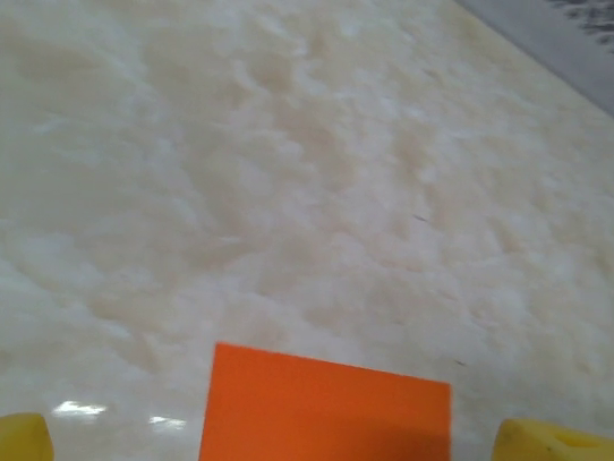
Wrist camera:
Query: What is the two-direction offset between the gripper axis and the orange sheet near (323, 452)? Reply in plain English.
Result: Translate 1.2 inches right and 5.7 inches down.
Query: how much further forward from the gripper tips to the orange sheet
Reply in plain English.
Result: Roughly 5.1 inches ahead of the tips.
